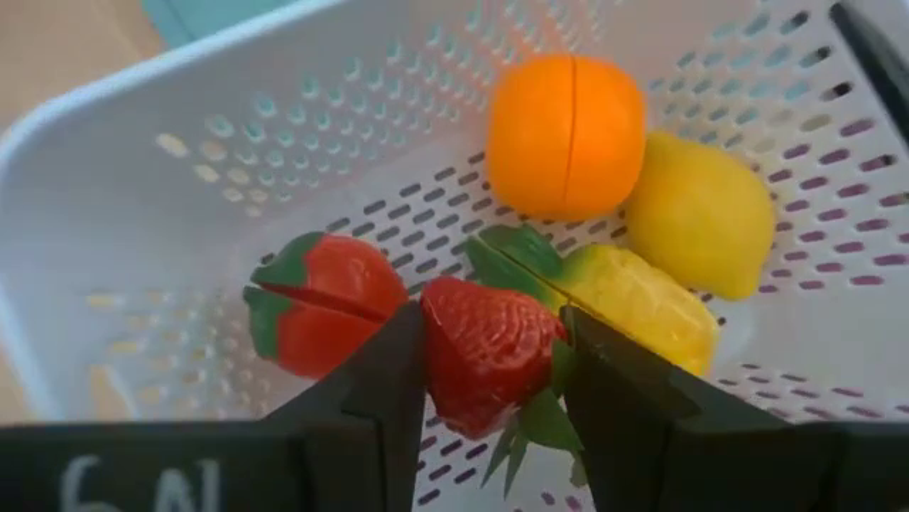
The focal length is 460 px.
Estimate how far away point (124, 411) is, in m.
0.088
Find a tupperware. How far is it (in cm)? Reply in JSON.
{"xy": [172, 187], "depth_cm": 11.3}
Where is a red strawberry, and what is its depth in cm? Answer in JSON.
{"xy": [482, 349], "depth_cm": 8.7}
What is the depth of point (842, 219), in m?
0.138
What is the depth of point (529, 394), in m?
0.088
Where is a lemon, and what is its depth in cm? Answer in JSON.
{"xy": [703, 214], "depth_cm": 14.5}
